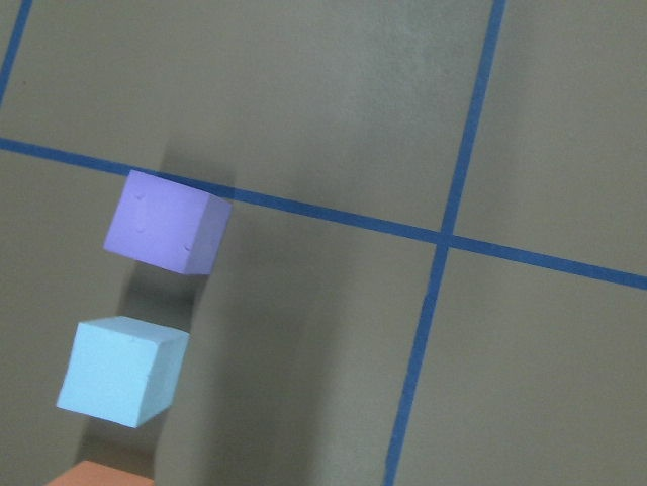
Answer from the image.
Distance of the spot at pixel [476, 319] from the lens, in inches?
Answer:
~14.3 inches
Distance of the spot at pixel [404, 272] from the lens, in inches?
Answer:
~14.6 inches
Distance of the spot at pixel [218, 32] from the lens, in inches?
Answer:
~15.6 inches
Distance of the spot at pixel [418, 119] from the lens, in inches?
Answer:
~14.9 inches
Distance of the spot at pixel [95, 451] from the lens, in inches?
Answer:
~14.8 inches
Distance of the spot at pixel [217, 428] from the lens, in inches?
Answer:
~14.6 inches
